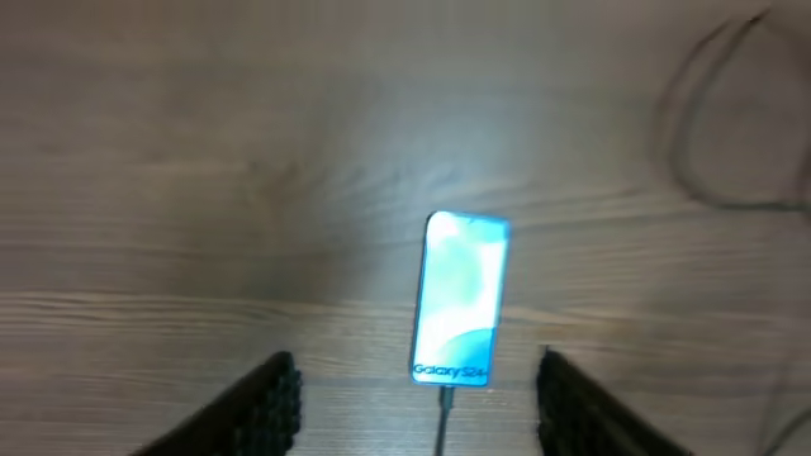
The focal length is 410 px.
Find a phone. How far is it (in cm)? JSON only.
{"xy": [465, 236], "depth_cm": 37.9}
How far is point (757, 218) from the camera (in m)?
0.425
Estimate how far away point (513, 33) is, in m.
0.384
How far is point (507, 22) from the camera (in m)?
0.383
